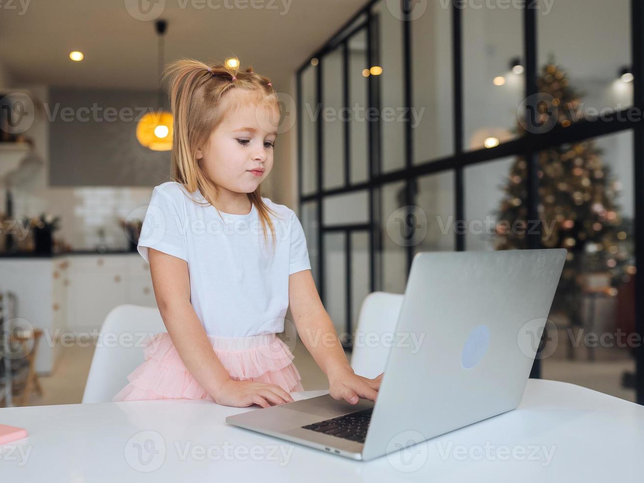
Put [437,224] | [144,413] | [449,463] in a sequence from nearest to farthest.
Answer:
[449,463]
[144,413]
[437,224]

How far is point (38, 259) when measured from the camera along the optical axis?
4296mm

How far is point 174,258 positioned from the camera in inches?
38.1

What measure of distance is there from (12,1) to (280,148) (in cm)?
298

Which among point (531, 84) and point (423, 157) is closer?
point (531, 84)

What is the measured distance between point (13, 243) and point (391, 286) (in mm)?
3022

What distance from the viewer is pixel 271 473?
57cm

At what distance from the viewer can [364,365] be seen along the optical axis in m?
1.29

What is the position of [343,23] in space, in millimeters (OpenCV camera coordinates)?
(155, -1597, 4575)

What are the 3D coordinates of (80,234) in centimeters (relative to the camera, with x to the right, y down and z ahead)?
(-250, -7, 638)

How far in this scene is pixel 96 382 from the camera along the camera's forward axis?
106 cm

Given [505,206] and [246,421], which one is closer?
[246,421]

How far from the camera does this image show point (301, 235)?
1.13m

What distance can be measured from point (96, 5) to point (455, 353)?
4.05 meters

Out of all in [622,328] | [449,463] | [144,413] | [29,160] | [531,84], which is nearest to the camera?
[449,463]

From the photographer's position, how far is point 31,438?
0.67m

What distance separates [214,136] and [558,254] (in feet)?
1.83

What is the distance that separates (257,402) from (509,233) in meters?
2.23

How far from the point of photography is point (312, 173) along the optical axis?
5.57 meters

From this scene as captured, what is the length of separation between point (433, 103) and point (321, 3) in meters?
1.21

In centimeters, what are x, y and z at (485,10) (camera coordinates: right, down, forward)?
(77, -109, 296)

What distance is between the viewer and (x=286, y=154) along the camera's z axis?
6.19 m

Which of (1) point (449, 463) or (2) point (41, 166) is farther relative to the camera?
(2) point (41, 166)
